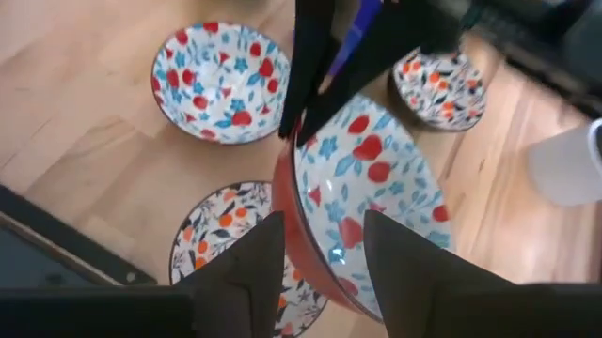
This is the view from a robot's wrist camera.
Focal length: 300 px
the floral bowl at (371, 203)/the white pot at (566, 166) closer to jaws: The floral bowl.
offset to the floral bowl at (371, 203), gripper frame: Right by 1.4 inches, down by 1.2 inches and forward by 3.1 inches.
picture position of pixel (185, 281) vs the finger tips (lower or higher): Lower.
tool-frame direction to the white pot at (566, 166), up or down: Down.
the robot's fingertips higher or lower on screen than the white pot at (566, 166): Lower.
